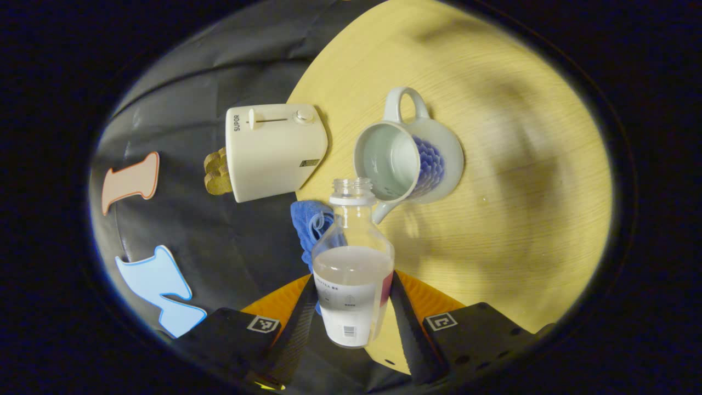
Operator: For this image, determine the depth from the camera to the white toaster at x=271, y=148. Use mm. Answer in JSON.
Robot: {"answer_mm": 226}
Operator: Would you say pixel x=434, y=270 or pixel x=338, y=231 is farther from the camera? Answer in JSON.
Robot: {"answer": "pixel x=434, y=270"}
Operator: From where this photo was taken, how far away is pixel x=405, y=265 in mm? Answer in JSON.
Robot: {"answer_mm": 242}
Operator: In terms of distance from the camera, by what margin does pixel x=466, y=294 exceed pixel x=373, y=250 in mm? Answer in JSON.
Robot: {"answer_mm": 57}
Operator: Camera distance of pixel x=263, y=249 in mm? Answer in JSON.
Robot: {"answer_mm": 370}
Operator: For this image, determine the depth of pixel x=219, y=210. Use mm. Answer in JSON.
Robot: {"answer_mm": 325}
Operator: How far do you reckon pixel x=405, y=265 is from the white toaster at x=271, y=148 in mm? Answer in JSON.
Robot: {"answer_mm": 281}
